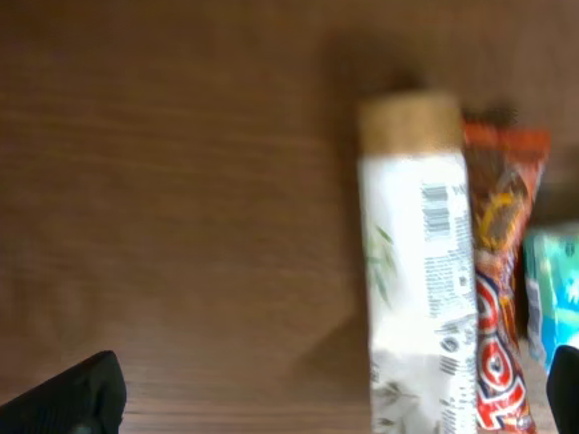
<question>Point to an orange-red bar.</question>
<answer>(498, 286)</answer>
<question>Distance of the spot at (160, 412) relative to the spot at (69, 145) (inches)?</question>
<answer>6.6 inches</answer>
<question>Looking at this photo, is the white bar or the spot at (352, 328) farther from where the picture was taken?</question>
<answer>The spot at (352, 328)</answer>
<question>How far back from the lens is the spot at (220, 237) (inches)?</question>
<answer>10.0 inches</answer>
